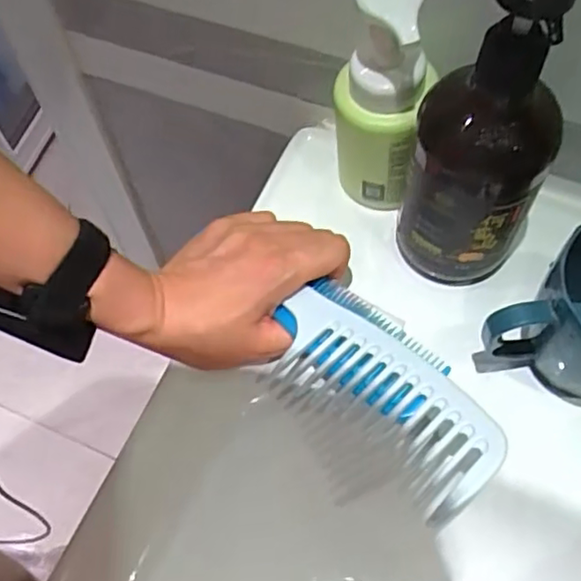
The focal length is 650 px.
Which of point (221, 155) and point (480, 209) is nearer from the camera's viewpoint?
point (480, 209)

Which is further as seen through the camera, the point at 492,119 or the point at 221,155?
the point at 221,155

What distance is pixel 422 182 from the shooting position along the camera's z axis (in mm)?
367

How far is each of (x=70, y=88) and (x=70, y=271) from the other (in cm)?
32.7

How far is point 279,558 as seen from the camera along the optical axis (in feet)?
1.469

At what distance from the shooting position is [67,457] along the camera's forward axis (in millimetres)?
1215

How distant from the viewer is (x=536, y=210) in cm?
43.7

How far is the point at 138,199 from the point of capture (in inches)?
28.99

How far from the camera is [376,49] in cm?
35.8

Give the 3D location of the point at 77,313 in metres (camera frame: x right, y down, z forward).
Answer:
(-0.119, 0.013, 0.359)

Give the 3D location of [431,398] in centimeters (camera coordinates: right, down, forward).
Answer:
(7.5, 5.7, 34.2)

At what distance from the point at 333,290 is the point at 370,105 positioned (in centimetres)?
11.5

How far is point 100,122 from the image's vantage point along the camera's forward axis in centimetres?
63.1

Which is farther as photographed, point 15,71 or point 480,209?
point 15,71

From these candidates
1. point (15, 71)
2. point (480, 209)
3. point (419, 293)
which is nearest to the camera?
point (480, 209)

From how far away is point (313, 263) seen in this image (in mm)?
390

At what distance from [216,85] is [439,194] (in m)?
0.242

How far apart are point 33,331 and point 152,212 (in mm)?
370

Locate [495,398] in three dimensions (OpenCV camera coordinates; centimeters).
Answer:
(13.0, 6.8, 41.1)

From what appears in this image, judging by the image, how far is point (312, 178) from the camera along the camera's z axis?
18.79 inches

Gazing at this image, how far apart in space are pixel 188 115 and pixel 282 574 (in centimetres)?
37.8

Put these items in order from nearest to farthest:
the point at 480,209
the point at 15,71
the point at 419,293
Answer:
the point at 480,209 → the point at 419,293 → the point at 15,71

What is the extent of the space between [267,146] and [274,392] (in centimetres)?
25.0
